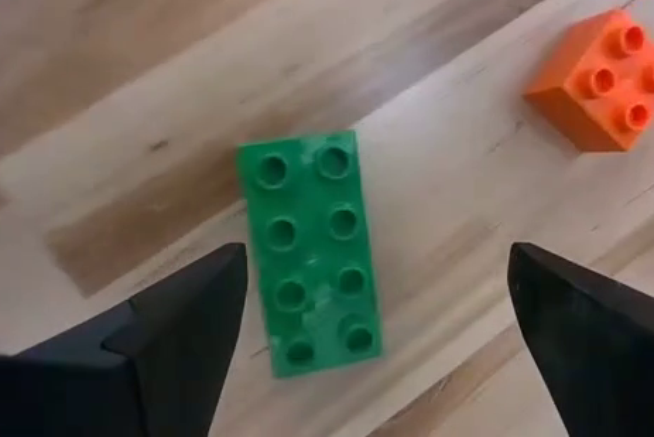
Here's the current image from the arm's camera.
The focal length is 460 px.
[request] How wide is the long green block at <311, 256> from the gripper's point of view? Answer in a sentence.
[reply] The width of the long green block at <311, 256> is 0.030 meters.
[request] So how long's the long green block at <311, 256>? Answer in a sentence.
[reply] End to end, the long green block at <311, 256> spans about 0.063 meters.
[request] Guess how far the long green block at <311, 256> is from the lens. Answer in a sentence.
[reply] The depth at the long green block at <311, 256> is 0.120 meters.
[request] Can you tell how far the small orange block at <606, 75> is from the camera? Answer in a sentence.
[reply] The picture puts the small orange block at <606, 75> at a depth of 0.137 meters.
